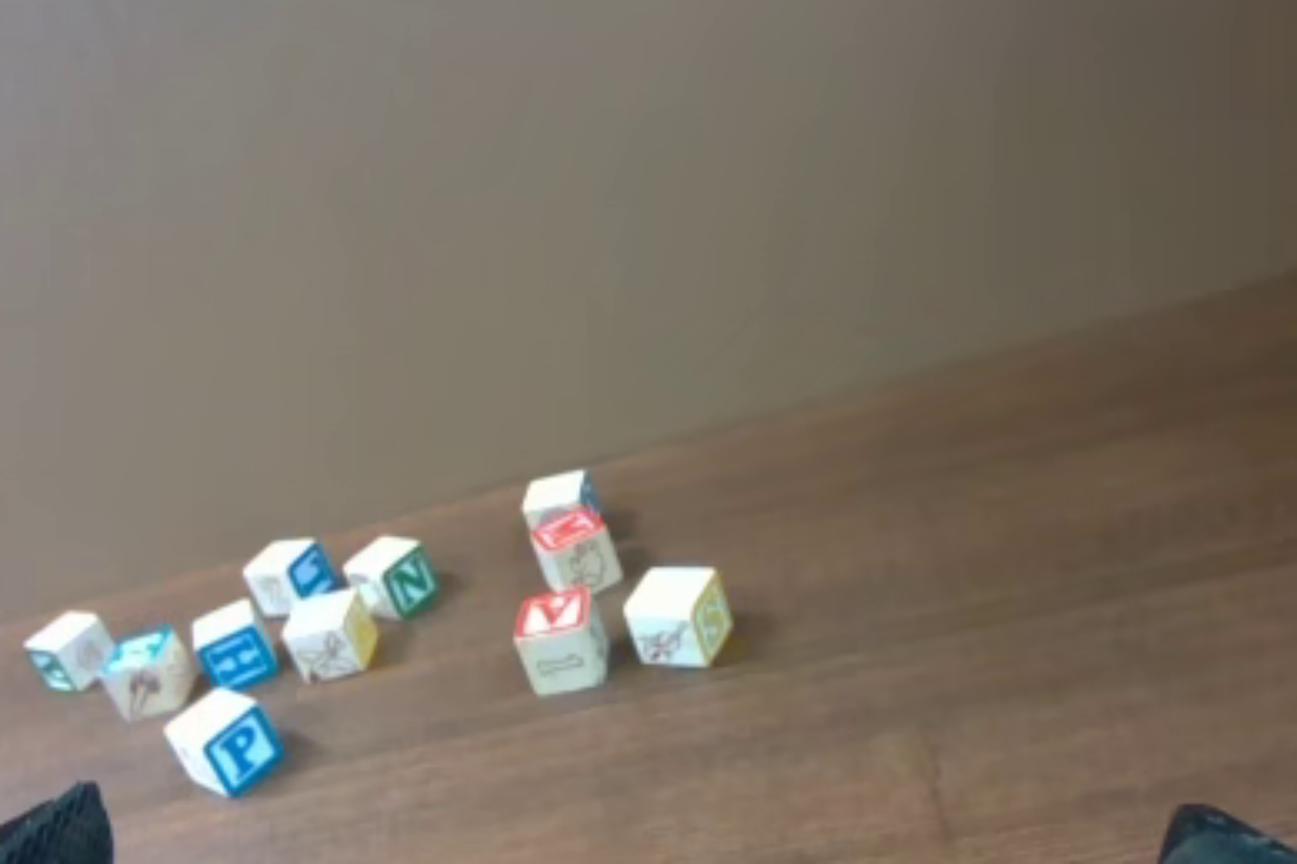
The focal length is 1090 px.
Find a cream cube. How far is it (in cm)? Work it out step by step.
Position in the image: (558, 635)
Opposite edges: (549, 596), (572, 687)
Size in pixels = √((572 − 549)² + (687 − 596)²) = 94 px
True size ≈ 3.8 cm
Distance = focal length × true size / size in pixels = 1090 × 3.8 / 94 = 44.1 cm
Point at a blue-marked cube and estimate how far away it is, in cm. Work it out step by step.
Position in the image: (225, 742)
Opposite edges: (198, 701), (251, 781)
Size in pixels = √((251 − 198)² + (781 − 701)²) = 96 px
True size ≈ 4.1 cm
Distance = focal length × true size / size in pixels = 1090 × 4.1 / 96 = 46.6 cm
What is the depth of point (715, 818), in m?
0.36
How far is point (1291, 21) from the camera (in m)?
0.53
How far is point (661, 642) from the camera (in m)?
0.44
